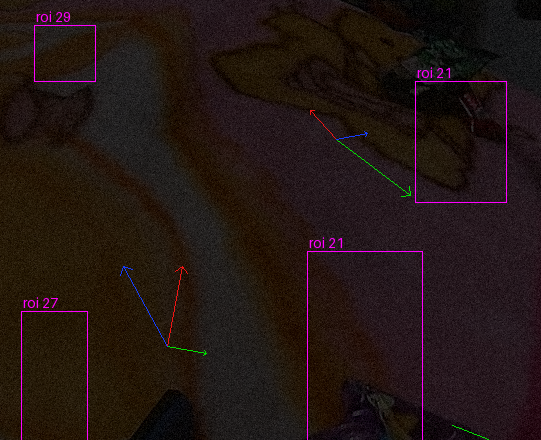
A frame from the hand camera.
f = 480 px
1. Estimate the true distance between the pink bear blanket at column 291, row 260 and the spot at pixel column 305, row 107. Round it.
12 centimetres
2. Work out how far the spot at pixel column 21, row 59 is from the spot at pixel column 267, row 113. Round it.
16 centimetres
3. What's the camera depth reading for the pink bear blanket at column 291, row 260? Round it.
16 centimetres
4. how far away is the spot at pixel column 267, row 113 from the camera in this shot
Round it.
24 centimetres
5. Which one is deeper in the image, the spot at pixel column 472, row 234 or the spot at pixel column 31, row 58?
The spot at pixel column 31, row 58
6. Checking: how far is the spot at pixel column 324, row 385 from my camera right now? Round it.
13 centimetres
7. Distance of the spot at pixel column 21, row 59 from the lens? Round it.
26 centimetres
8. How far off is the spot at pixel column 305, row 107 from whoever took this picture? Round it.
26 centimetres
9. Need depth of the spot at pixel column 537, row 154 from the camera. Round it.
29 centimetres
